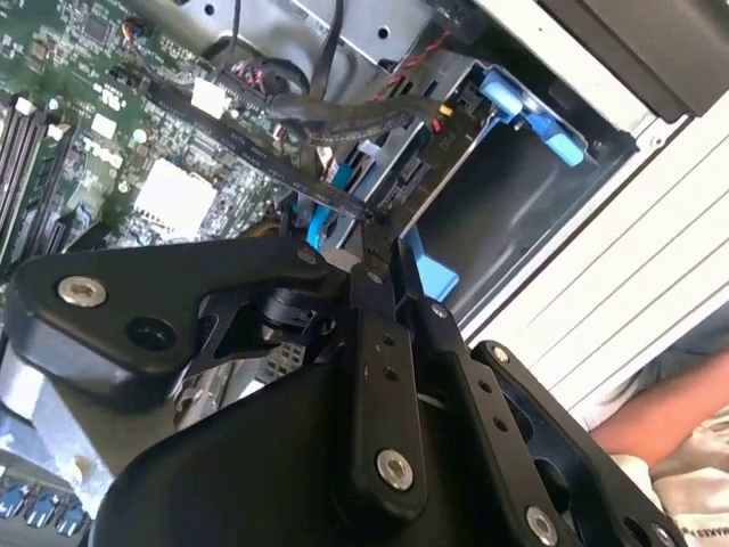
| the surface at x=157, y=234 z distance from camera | 13 in |
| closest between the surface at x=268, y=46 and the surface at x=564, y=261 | the surface at x=268, y=46 |
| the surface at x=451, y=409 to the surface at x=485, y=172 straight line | 8 in |
